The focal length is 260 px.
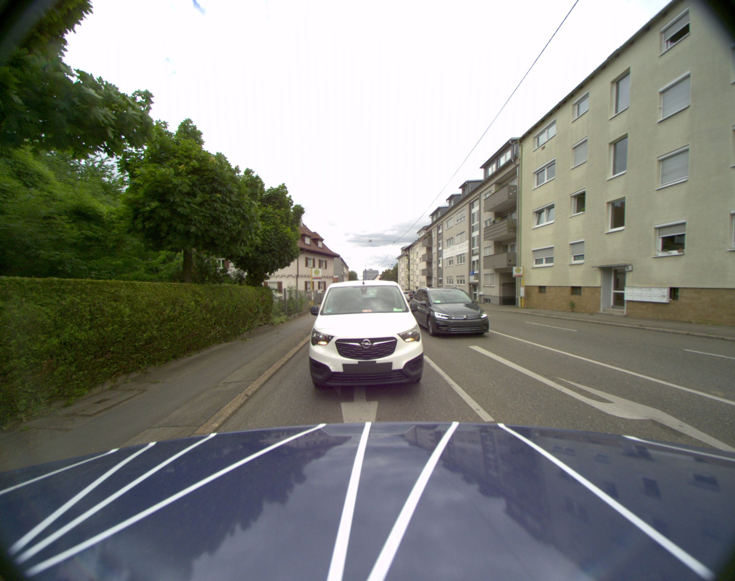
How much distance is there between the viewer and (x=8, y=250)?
6.89m

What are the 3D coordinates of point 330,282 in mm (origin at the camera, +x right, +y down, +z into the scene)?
(-5524, -1546, 36779)

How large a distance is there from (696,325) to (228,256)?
16718 mm

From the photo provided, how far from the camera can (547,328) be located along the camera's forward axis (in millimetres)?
10677

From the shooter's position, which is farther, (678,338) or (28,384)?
(678,338)

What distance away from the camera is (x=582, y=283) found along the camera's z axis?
15.1m

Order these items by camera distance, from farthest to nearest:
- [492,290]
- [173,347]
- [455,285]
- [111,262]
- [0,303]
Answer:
[455,285]
[492,290]
[111,262]
[173,347]
[0,303]

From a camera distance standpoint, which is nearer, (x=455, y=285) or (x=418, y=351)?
(x=418, y=351)

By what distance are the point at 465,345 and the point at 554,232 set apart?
14676 mm

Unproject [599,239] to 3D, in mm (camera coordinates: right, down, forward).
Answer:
(12483, -2921, 13952)

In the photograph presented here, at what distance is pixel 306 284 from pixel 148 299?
26683mm

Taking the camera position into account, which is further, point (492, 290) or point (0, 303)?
point (492, 290)

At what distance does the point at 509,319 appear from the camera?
45.8 ft

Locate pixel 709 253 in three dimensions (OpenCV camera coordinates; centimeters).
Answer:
(1264, -148, 959)

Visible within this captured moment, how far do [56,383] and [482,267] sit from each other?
29.5m

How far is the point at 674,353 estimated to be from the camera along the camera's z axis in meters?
6.36

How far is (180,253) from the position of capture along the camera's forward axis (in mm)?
5412

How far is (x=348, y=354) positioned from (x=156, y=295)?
3.97 meters

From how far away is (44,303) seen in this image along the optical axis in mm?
3098

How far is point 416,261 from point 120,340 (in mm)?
58283

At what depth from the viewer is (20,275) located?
803cm

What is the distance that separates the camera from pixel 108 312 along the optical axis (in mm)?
3792

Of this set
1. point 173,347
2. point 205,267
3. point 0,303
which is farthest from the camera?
point 205,267
